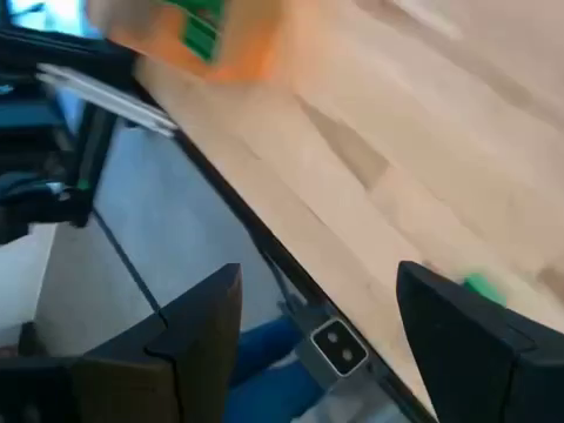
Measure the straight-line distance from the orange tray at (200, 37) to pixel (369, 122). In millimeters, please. Somewhere around 199mm.
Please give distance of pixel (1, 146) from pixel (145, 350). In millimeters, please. roughly 2719mm
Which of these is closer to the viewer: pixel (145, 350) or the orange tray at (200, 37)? It looks like pixel (145, 350) is nearer.
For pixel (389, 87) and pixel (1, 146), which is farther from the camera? Pixel (1, 146) is deeper.
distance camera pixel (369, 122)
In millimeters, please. Its depth is about 310mm.
